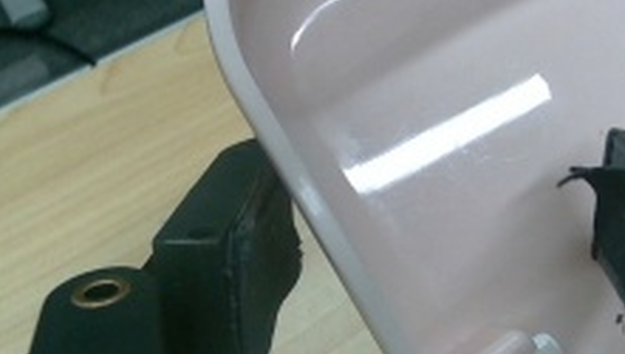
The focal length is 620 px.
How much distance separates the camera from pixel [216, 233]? 8.0 cm
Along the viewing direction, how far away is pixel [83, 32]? 128.3 cm
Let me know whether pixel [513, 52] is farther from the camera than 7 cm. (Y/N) Y
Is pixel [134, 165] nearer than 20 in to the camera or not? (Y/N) Y
